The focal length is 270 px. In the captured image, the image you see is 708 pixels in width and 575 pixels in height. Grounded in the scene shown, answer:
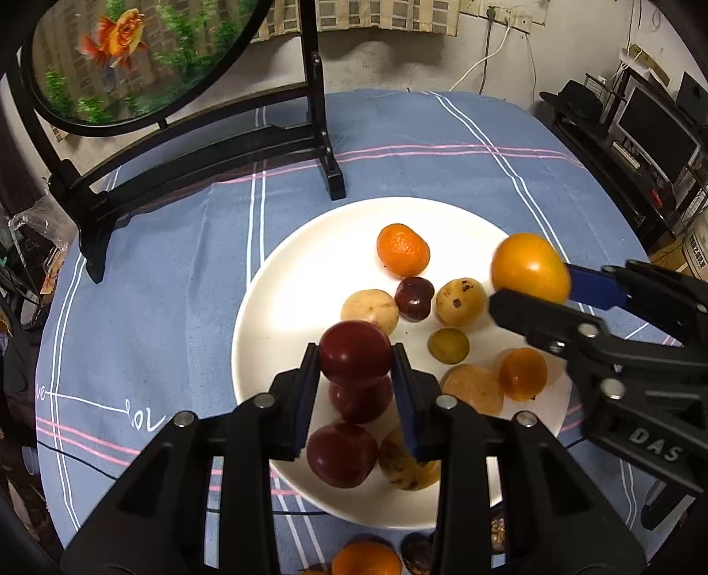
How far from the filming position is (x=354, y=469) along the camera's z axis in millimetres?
121

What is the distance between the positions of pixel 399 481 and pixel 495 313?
0.350 ft

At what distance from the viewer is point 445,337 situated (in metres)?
0.18

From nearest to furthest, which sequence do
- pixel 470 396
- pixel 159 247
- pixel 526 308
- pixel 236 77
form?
pixel 526 308, pixel 470 396, pixel 159 247, pixel 236 77

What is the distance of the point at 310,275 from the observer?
0.695 ft

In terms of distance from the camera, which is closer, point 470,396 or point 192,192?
point 470,396

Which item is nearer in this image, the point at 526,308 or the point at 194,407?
the point at 526,308

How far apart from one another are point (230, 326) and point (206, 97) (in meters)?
0.90

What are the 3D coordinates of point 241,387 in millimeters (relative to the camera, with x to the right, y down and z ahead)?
(-71, 68, 152)

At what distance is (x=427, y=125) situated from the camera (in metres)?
0.33

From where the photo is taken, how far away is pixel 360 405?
0.472 feet

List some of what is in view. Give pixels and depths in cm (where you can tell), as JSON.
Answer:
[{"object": "blue striped cloth", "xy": [155, 274], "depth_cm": 23.0}, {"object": "white plate", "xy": [283, 310], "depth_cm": 19.7}, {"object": "mandarin", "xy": [403, 250], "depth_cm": 19.5}, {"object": "dark red round fruit", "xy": [355, 353], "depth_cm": 10.5}, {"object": "round goldfish panel", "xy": [124, 58]}]

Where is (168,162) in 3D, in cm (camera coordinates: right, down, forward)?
(-21.9, -13.9, 24.4)

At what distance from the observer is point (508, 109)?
38.6 cm

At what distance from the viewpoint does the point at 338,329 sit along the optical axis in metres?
0.11

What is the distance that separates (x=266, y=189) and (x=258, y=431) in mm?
283

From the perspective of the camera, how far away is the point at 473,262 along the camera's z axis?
0.22 m

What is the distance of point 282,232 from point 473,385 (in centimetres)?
21.4
